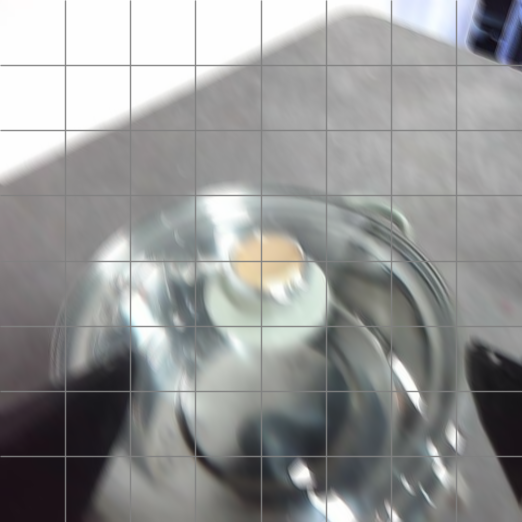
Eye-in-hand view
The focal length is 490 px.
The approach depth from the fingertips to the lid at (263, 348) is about 11.4 centimeters.
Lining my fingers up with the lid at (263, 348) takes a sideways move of 2.1 centimeters to the left.
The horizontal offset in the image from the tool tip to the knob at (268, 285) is 1.8 centimeters to the left.
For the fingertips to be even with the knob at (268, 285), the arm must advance 11.8 centimeters.
